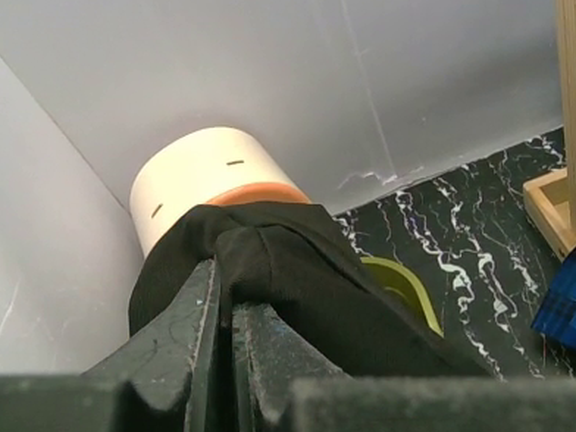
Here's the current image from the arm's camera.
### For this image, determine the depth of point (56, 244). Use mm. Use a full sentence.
Point (56, 244) has a depth from the camera of 663 millimeters.

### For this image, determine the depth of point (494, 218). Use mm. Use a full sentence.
Point (494, 218) has a depth from the camera of 823 millimeters.

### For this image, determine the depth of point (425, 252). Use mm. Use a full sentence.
Point (425, 252) has a depth from the camera of 824 millimeters.

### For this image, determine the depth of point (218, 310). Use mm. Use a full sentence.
Point (218, 310) has a depth from the camera of 116 millimeters.

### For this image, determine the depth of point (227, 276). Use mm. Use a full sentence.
Point (227, 276) has a depth from the camera of 130 millimeters.

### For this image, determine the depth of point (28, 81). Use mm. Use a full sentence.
Point (28, 81) has a depth from the camera of 724 millimeters.

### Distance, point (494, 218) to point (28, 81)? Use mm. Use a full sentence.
A straight line from point (494, 218) to point (28, 81) would be 656 millimeters long.

